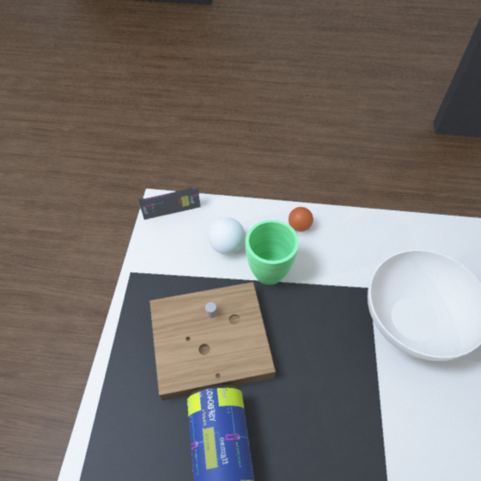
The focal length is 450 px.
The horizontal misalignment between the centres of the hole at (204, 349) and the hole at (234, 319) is 5.7 cm.
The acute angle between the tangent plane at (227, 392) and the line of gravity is 62°.
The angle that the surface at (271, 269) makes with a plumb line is 2°.
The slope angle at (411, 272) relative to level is 49°.
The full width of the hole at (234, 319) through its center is 1.5 cm.
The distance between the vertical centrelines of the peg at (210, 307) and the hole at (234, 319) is 3.3 cm.
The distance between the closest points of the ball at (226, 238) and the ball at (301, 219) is 7.4 cm.
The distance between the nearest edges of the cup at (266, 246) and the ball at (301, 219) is 4.8 cm.
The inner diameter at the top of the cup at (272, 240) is 6.3 cm.
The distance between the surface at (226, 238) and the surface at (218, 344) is 15.5 cm.
